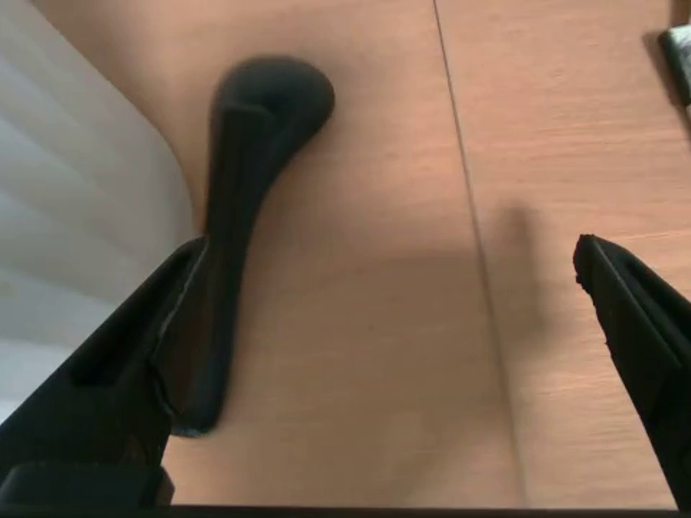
Prompt: The black utensil at (246, 216) — depth (cm)?
Response: ~18.3cm

Prompt: Given 40cm, is the spot at pixel (664, 29) nearer the camera than that? Return a boolean.
Response: true

Prompt: what's the real distance the spot at pixel (458, 443) to the black utensil at (246, 216)
Report lengths in cm.
Response: ~11.3cm

Prompt: how far away is the spot at pixel (313, 453) from the camera in this shot
Report lengths in cm.
Response: ~16.3cm

Prompt: Seen from the camera, which is farther off, the spot at pixel (458, 443) or the spot at pixel (294, 153)?
Response: the spot at pixel (294, 153)

Prompt: What's the camera's distance to the spot at pixel (543, 321) (cm)?
Response: ~17.0cm

Prompt: does the camera sit more than 9cm from the spot at pixel (321, 330)
Return a boolean.
Response: true

